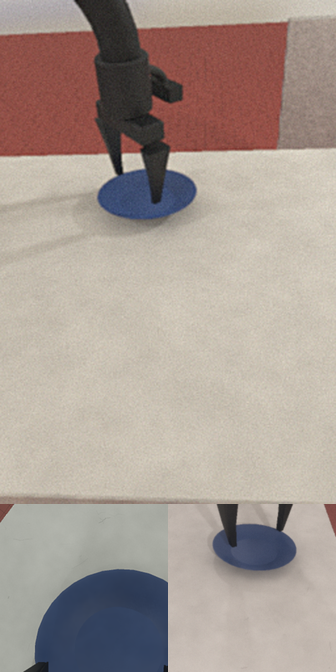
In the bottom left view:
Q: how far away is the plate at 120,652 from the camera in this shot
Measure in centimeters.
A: 14.1 centimeters.
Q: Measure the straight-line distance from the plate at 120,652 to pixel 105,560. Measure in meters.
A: 0.095 meters.
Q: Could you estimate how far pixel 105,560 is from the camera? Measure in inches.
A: 6.0 inches.
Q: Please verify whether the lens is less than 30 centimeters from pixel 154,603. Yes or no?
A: Yes.
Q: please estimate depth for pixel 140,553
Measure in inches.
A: 5.8 inches.
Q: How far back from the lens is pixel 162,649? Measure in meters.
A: 0.136 meters.
